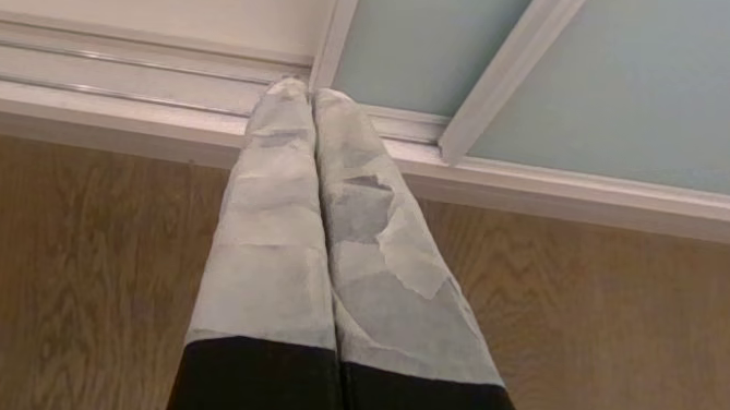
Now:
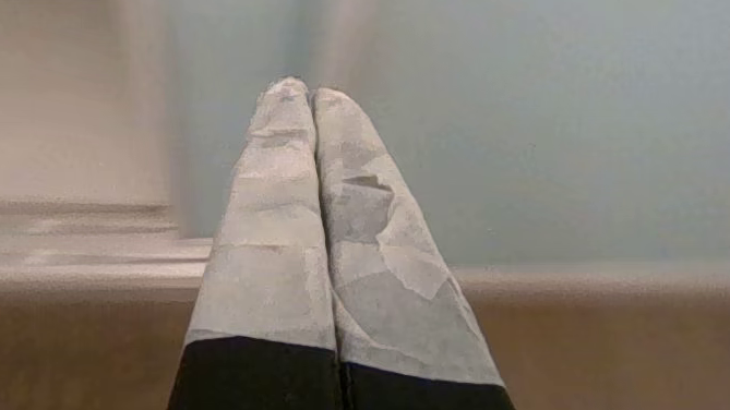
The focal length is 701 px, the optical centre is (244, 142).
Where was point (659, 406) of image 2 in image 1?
out of view
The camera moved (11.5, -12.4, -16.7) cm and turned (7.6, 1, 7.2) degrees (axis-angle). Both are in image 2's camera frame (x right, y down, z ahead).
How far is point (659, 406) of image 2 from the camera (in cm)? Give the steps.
Match in image 1: out of view, so can't triangulate
Depth ≈ 91.4 cm
